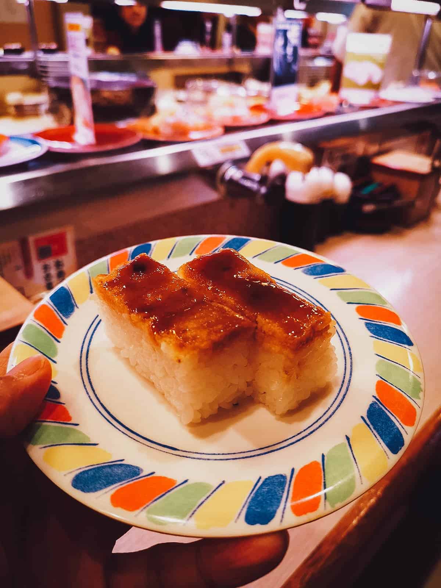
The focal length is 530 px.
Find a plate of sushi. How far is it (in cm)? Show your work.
Position in the image: (220, 384)
Edge pixels: (9, 367), (423, 390)
Span in the image = √((423 - 9)² + (390 - 367)²) = 415 px
True span ≈ 14.0 cm
Depth = focal length · true span / span in the image = 530 · 14.0 / 415 = 17.9 cm
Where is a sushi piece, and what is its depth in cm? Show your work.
Position in the image: (177, 337)
Edge pixels: (111, 272), (240, 397)
Span in the image = √((240 - 111)² + (397 - 272)²) = 180 px
True span ≈ 6.2 cm
Depth = focal length · true span / span in the image = 530 · 6.2 / 180 = 18.3 cm
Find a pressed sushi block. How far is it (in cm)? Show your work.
Position in the image: (217, 334)
Edge pixels: (97, 297), (335, 369)
Span in the image = √((335 - 97)² + (369 - 297)²) = 249 px
True span ≈ 8.7 cm
Depth = focal length · true span / span in the image = 530 · 8.7 / 249 = 18.5 cm
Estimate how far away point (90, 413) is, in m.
0.171
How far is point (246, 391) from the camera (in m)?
0.190
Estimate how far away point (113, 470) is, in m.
0.153
